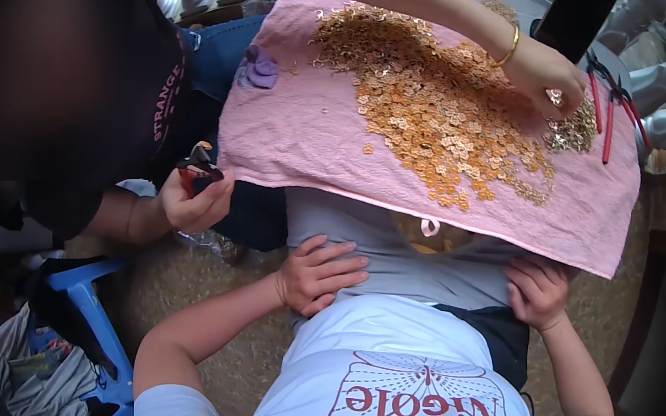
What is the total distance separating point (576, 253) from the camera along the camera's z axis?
0.849 ft

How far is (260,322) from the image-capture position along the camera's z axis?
89.4cm

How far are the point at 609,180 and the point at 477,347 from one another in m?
0.293

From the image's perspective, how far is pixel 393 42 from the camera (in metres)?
0.276

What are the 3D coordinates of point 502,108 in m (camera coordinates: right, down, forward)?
(0.197, -0.122, 0.275)

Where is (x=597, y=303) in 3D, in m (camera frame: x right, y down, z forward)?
(0.987, 0.366, 0.660)

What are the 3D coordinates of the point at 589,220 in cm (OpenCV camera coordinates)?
(33.3, 1.4, 25.4)

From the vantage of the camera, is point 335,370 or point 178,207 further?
point 178,207

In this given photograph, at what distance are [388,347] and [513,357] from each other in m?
0.200

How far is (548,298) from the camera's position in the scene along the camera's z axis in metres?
0.282

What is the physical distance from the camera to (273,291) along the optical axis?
40.8 cm

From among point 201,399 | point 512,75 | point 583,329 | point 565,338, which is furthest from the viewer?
point 583,329

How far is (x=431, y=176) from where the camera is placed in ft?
0.953

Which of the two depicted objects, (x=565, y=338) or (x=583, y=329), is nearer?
(x=565, y=338)

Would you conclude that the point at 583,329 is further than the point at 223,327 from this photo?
Yes

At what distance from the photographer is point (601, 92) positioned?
24.2 cm

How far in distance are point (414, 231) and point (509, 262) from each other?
44.8cm

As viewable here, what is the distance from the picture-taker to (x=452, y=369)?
20.9 centimetres

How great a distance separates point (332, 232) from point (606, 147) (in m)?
0.415

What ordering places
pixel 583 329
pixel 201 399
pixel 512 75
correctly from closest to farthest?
pixel 201 399
pixel 512 75
pixel 583 329

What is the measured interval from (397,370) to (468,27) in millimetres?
316

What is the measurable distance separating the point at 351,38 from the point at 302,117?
0.112 meters

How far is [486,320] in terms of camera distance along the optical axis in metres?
0.317
